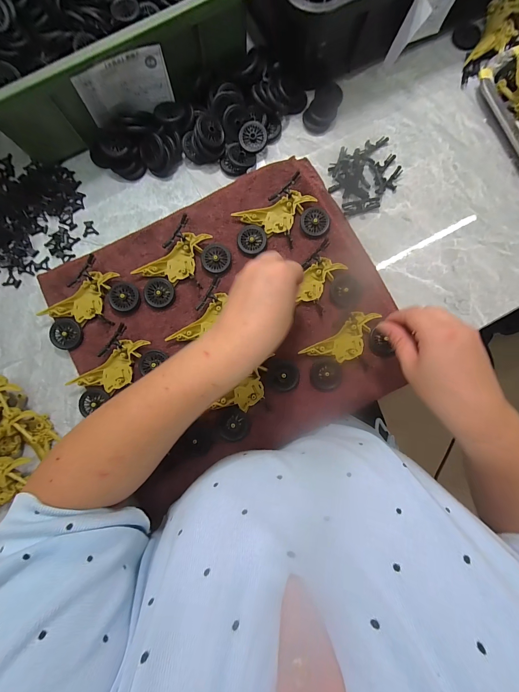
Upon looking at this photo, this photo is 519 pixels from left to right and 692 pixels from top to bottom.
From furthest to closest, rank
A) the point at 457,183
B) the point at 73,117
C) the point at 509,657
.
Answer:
the point at 457,183 > the point at 73,117 > the point at 509,657

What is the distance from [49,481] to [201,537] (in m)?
0.127

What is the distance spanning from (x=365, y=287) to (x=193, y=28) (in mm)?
351

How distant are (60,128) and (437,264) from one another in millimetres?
514

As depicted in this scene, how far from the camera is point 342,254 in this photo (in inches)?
14.09

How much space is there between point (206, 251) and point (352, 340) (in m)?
0.213

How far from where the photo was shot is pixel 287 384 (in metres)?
0.339

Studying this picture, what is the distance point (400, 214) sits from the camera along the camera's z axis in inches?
14.77

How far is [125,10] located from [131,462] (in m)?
0.565

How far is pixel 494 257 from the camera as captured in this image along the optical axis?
368mm

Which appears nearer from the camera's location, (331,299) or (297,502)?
(297,502)

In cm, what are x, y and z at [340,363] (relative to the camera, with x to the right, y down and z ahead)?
(9.9, 2.2, 34.2)

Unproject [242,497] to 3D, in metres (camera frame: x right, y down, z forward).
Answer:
(-0.015, 0.129, 0.240)

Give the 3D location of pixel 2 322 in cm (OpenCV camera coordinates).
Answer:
(-33.0, -3.0, 36.0)

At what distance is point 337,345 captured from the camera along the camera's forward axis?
0.344 metres

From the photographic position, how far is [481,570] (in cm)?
17.6

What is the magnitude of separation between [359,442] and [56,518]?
10.39 inches

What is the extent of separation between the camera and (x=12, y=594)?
0.182 m

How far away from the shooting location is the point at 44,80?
0.944ft

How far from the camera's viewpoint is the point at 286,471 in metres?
0.261

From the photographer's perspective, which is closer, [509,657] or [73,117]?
[509,657]

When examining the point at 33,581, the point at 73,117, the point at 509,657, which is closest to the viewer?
the point at 509,657

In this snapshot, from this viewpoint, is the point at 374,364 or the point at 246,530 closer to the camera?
the point at 246,530
